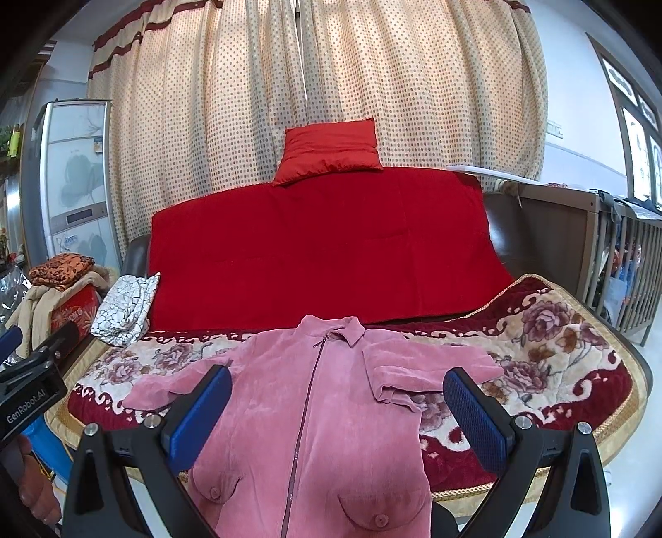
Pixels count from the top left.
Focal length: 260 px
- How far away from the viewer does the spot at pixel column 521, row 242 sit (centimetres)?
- 80.1 cm
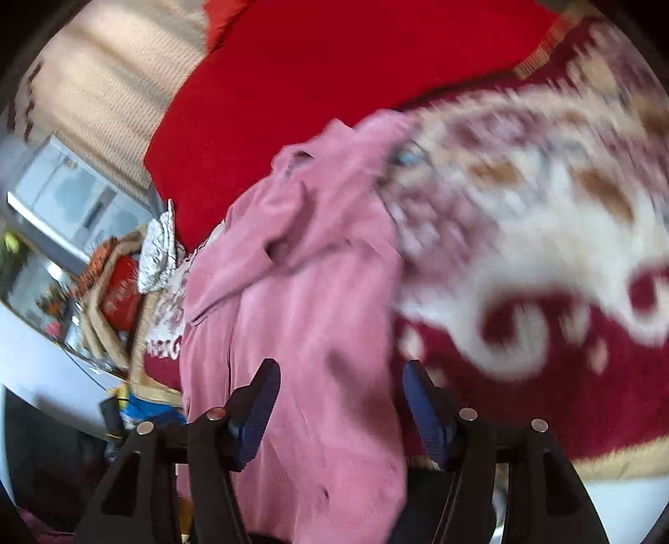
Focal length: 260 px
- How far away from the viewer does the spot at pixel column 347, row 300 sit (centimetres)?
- 18.7 cm
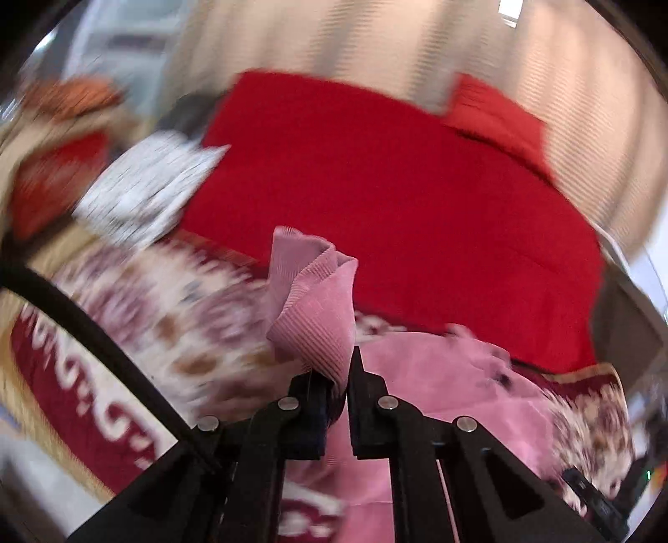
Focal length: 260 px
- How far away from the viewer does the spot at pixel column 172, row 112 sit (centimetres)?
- 64.5 cm
